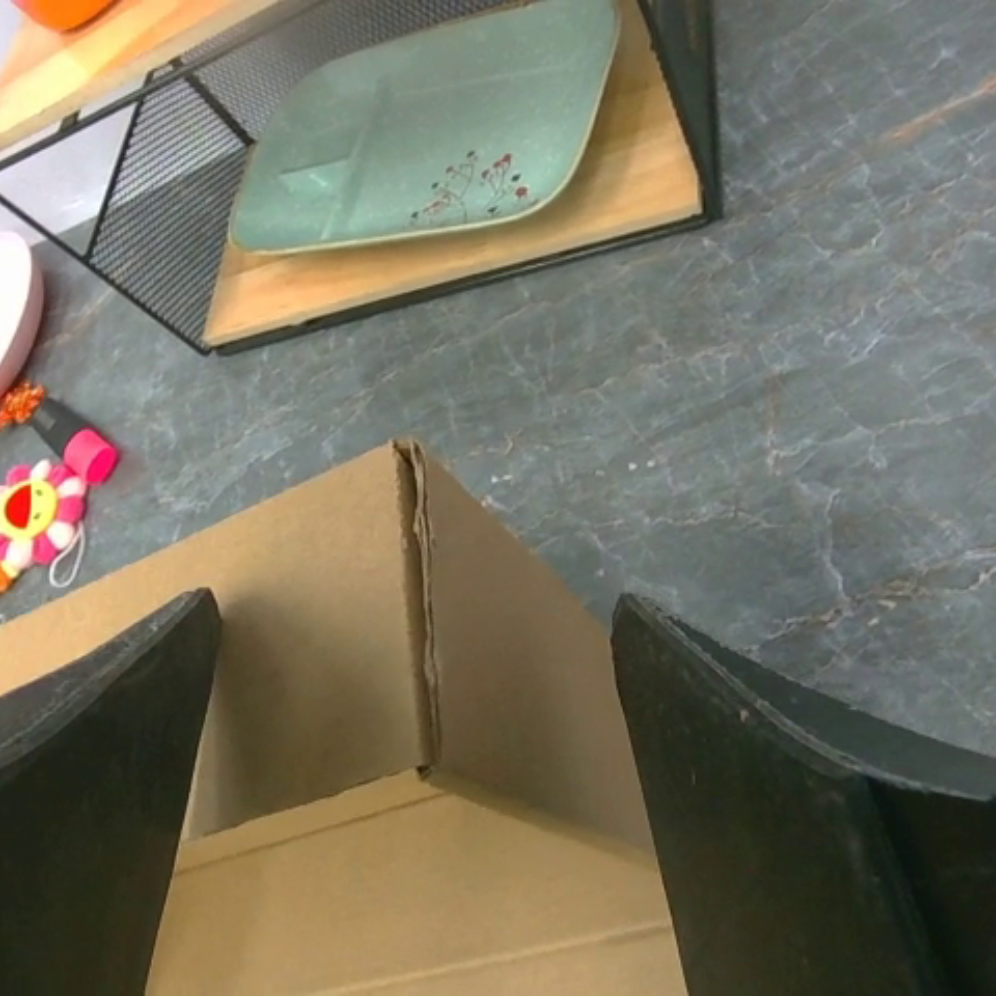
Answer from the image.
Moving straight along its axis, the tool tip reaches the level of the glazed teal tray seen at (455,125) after 333 mm.
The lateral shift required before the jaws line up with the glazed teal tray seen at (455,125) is 19 mm right.
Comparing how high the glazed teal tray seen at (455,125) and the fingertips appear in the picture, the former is higher.
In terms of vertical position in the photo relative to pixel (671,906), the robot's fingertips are further up.
